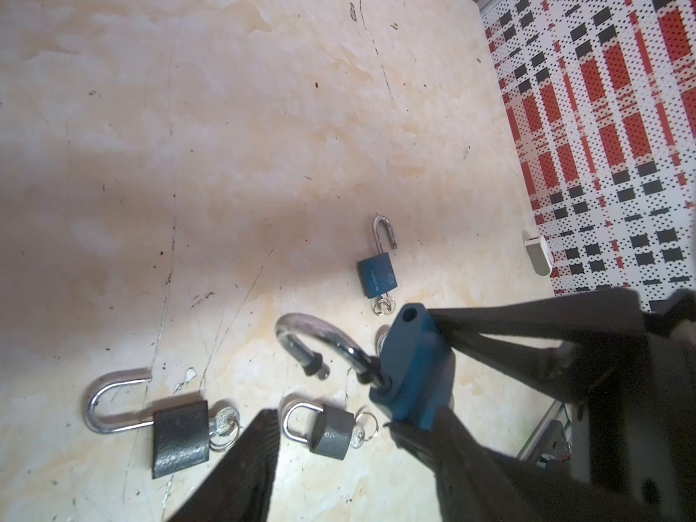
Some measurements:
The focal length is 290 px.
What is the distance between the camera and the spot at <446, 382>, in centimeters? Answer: 13.0 cm
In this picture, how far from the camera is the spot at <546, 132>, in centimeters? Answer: 58.0 cm
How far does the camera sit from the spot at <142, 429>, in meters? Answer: 0.171 m
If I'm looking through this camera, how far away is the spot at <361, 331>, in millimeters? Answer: 272 mm
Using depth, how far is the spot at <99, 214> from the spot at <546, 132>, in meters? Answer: 0.713 m
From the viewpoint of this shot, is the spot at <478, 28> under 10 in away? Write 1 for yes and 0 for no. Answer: 0
